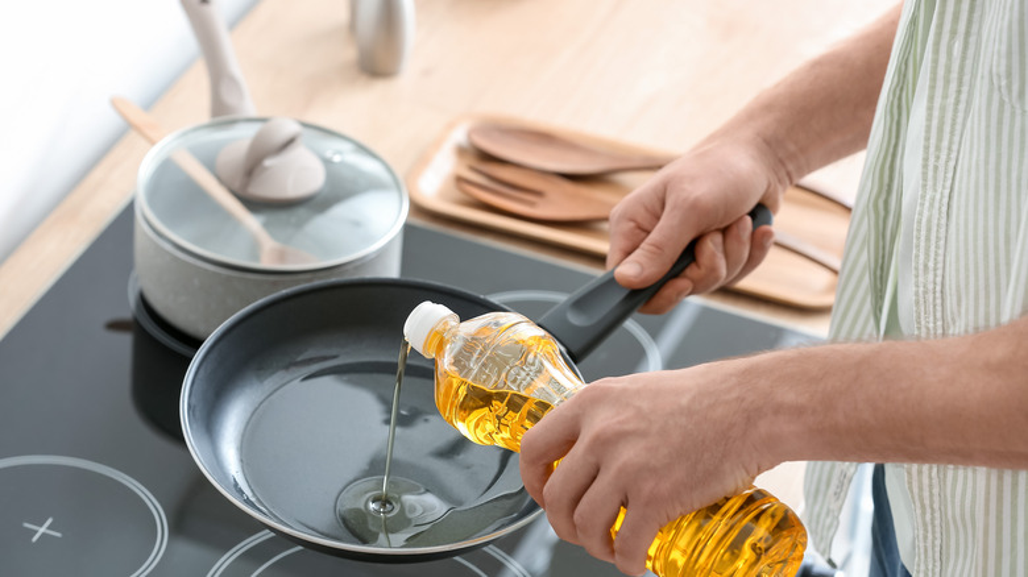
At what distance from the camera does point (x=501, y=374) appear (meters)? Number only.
1.11
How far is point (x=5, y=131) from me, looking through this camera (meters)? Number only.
1.37
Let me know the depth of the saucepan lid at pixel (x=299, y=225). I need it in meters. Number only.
1.30
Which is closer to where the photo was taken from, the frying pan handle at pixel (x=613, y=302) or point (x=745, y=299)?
frying pan handle at pixel (x=613, y=302)
